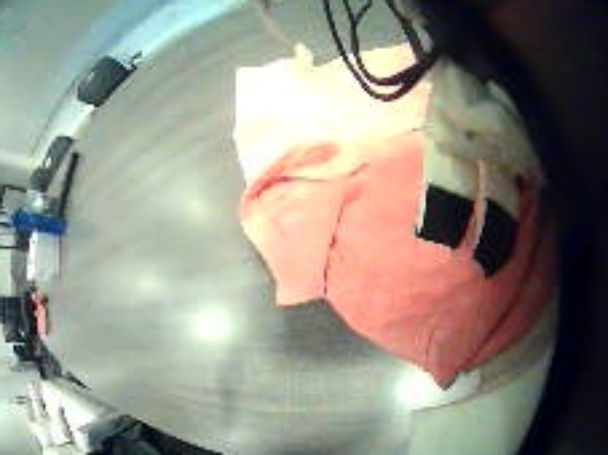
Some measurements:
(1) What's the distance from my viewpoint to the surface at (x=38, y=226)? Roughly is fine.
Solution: 28 cm
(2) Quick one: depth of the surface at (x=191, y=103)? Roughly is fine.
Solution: 38 cm
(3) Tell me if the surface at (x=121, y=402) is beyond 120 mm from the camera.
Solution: yep
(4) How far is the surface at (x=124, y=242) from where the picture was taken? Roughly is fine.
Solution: 30 cm
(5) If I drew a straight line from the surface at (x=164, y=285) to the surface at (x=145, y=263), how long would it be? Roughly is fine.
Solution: 7 cm
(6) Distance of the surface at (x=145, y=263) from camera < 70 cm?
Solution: yep
